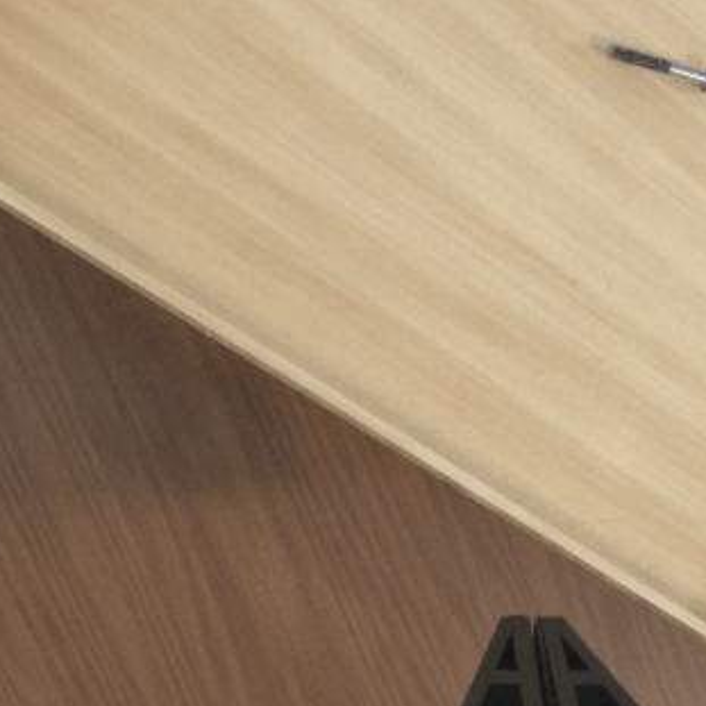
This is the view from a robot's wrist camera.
The vector from the tray @ (541, 200) to the surface at (661, 30) has a length of 5 centimetres.
Measured in 3D, the distance from the surface at (639, 105) to the surface at (387, 87) is 6 centimetres.
The z-distance from the camera to the bolt @ (702, 78) is 19 centimetres.
The actual distance between the surface at (348, 548) and the bolt @ (702, 78) is close to 13 centimetres.
The depth at the surface at (348, 548) is 18 centimetres.
The surface at (173, 448) lies at a distance from the surface at (530, 291) of about 8 centimetres.
